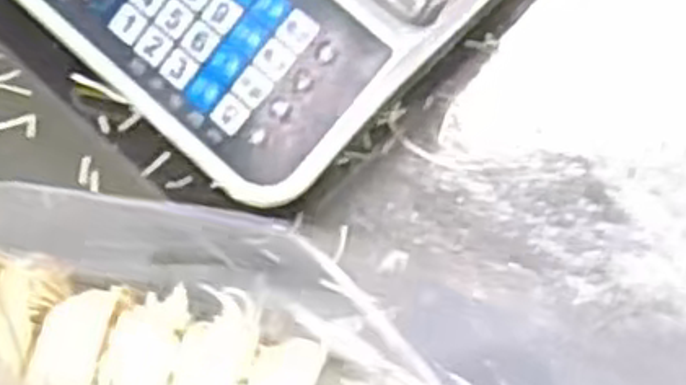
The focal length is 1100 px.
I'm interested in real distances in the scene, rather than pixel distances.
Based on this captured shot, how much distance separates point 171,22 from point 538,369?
0.830ft

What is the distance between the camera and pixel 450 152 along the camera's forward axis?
1.989ft

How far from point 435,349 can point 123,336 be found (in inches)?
8.32

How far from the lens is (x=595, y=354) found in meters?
0.575

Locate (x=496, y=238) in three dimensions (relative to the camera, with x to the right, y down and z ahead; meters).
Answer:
(0.080, 0.025, 0.592)

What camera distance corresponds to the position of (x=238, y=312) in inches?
16.06

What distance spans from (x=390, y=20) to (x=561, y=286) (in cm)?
17.3

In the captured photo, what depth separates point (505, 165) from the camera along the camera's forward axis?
609 millimetres

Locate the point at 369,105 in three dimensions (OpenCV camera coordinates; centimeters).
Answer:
(1.1, -4.0, 52.2)

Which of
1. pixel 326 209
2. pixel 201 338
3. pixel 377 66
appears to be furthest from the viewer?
pixel 326 209

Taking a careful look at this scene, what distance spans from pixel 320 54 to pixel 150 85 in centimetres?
8.5

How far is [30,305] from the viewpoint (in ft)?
1.289

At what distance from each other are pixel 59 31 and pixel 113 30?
1.22 inches

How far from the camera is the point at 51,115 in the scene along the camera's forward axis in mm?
566

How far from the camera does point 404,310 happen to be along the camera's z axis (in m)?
0.560

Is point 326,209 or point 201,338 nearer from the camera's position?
point 201,338

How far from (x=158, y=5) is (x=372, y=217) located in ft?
0.506

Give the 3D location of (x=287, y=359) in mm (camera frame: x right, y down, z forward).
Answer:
(-21, 63, 410)

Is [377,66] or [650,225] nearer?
[377,66]

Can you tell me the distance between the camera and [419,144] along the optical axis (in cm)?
60.6

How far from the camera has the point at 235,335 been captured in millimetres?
407

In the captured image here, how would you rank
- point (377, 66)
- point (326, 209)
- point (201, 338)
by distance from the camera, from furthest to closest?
point (326, 209) → point (377, 66) → point (201, 338)
